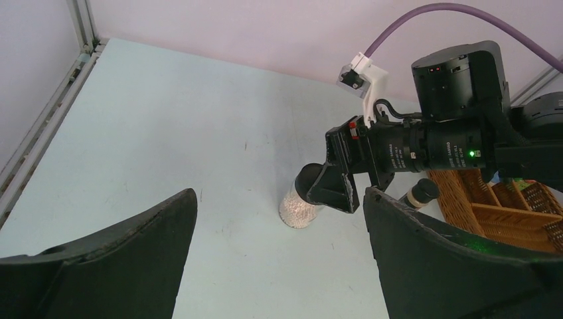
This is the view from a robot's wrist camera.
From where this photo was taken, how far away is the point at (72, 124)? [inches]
roughly 19.1 inches
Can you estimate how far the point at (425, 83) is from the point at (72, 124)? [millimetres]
roughly 541 millimetres
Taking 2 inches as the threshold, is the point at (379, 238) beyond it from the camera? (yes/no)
yes
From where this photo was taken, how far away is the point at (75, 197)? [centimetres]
roughly 41.5 centimetres
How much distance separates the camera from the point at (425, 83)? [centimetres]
roughly 26.1 centimetres
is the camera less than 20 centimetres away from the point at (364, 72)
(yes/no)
no
